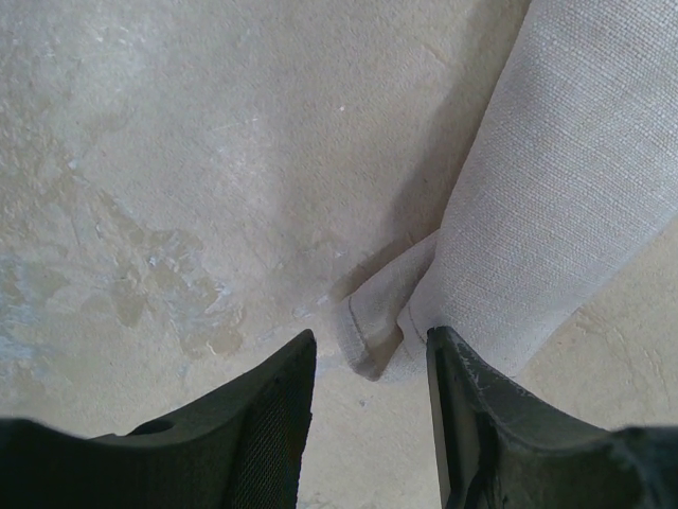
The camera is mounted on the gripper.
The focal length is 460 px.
The forward distance from the fingertips along the tool axis to the cloth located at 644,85 is 30 mm.
To center on the cloth, the arm must translate right.
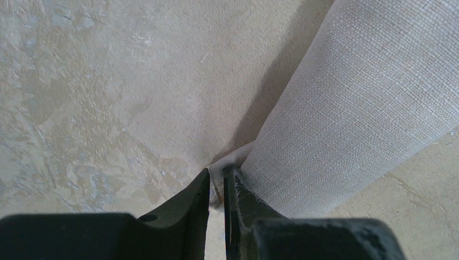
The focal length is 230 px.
To center on the cloth located at 367,105, the arm must translate right.
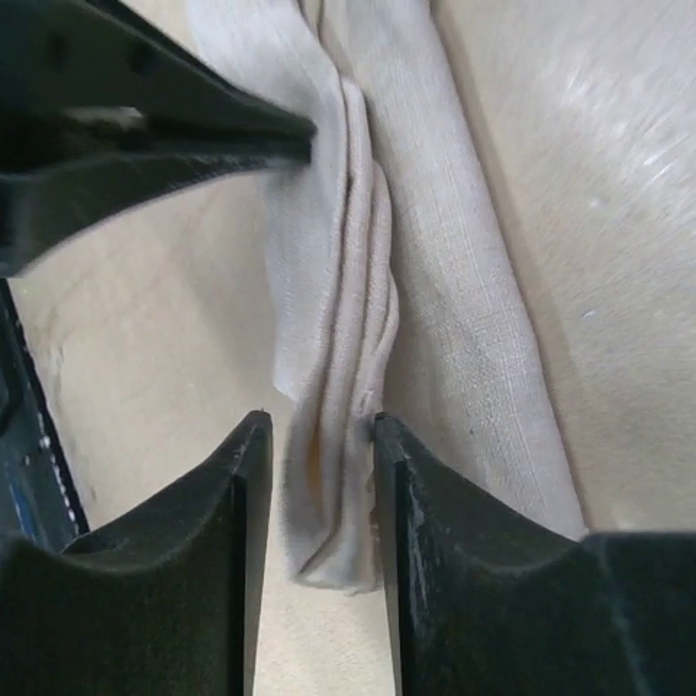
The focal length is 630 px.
To center on the cloth located at 464,390, the arm must translate right.
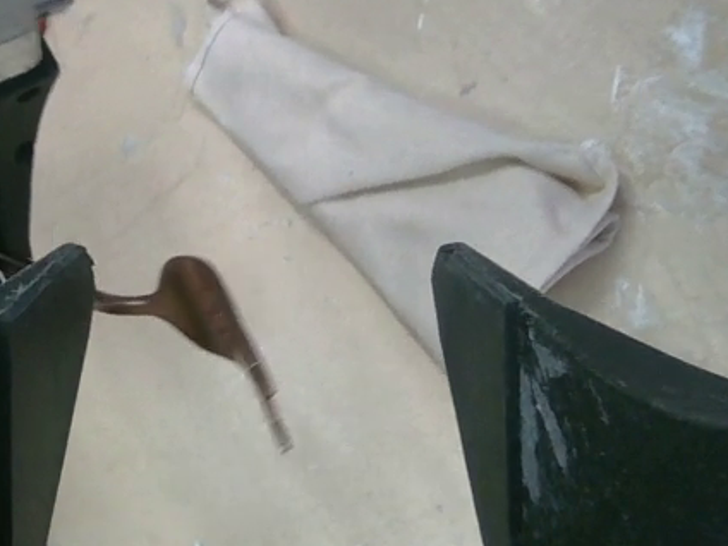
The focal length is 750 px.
To center on the cloth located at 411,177, the arm must translate right.
